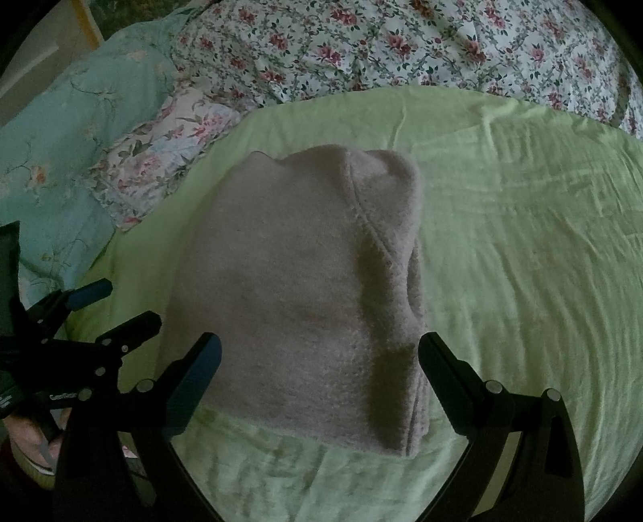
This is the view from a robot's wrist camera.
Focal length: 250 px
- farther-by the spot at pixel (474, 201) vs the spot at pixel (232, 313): 5.2 centimeters.
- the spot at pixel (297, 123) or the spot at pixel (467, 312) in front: The spot at pixel (467, 312).
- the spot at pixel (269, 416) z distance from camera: 13.7 centimeters.
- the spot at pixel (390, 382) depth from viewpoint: 12.9 centimeters.
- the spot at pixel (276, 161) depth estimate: 31.7 centimeters.
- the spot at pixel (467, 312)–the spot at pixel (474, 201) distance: 13.3 centimeters.
